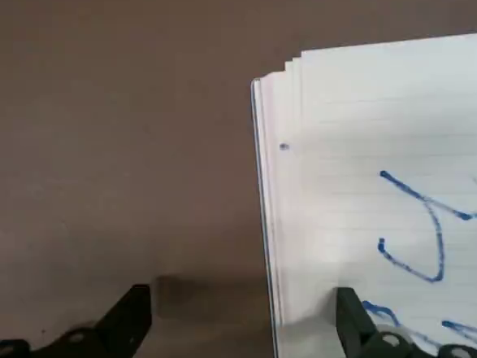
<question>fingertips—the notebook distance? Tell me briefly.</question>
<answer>The straight-line distance between the gripper tips and the notebook is 0.097 m.</answer>
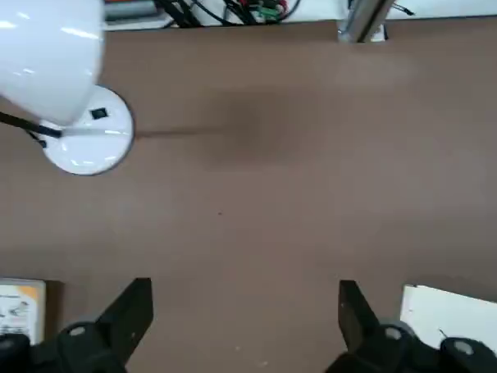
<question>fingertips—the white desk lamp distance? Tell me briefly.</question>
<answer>The straight-line distance between the gripper tips and the white desk lamp is 0.203 m.</answer>
